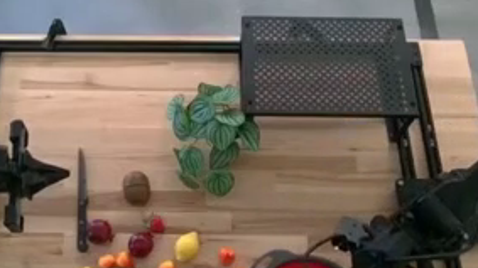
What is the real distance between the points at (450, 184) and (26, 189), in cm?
62.4
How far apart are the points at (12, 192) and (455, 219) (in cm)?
64.9
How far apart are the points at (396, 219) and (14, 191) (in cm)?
57.8
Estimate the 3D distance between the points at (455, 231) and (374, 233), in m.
0.152
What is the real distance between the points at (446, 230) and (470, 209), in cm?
4.1
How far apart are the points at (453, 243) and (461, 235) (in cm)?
1.6
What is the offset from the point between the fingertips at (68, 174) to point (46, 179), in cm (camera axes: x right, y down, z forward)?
-3.2, 0.7, -1.7
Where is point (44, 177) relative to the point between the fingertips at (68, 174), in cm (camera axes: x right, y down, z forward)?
-3.5, 0.4, -1.7
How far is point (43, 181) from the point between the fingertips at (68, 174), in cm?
4.3
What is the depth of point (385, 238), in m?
0.758
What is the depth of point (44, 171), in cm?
88.3
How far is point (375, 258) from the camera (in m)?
0.739
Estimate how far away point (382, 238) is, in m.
0.762
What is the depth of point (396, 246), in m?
0.730
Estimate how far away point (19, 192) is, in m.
0.858
